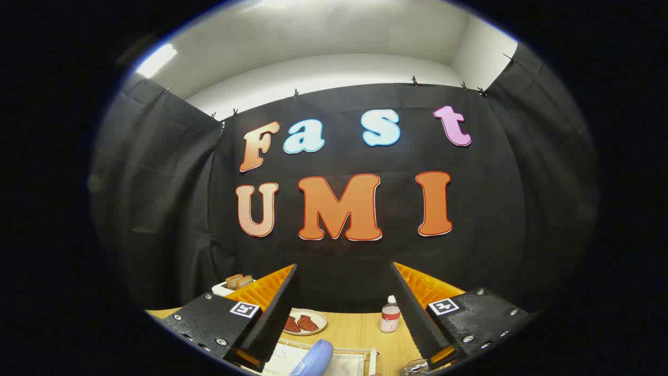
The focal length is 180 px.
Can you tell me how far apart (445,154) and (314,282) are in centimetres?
82.3

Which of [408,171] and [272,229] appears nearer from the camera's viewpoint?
[408,171]

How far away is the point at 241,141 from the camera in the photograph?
92.1 centimetres

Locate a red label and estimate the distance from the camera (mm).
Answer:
[390,316], 332 mm

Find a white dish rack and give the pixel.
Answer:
(337, 350)

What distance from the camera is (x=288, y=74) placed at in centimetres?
96.6

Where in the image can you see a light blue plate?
(314, 361)

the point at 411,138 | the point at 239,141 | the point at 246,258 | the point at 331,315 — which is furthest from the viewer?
the point at 239,141

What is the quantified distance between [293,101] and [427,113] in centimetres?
72.2

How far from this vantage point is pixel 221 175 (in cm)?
88.0

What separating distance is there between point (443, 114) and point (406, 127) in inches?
8.99

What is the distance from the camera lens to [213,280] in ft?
2.219

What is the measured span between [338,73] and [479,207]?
112.5 cm

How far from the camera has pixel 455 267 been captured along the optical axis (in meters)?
0.504

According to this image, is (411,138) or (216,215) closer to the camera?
(411,138)

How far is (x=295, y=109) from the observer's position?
34.10 inches

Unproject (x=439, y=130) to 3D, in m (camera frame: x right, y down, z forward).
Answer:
(0.465, -0.302, 0.646)

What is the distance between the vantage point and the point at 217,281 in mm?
692

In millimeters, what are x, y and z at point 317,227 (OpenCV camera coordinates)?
(-67, 180, 683)

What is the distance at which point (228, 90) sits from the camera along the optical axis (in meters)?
1.113
